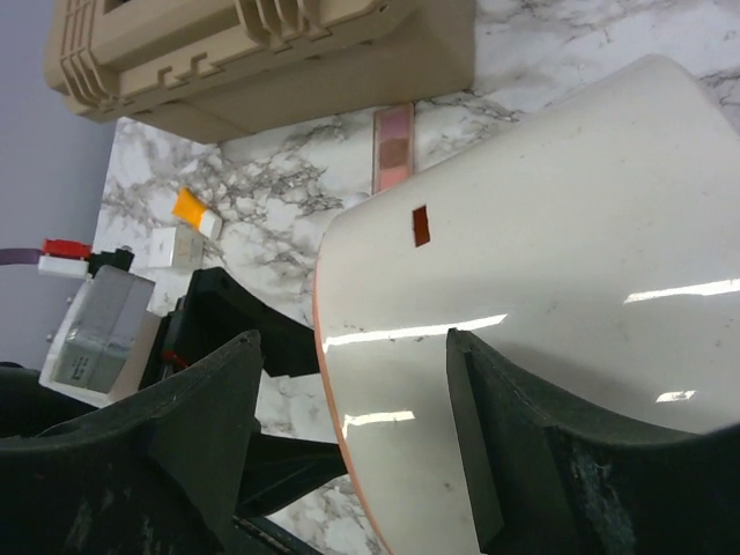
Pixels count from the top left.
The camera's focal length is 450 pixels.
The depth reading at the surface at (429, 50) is 14.8 in.
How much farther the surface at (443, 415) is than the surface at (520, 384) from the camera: 2.8 in.
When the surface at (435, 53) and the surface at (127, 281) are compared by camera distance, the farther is the surface at (435, 53).
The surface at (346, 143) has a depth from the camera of 20.8 in.
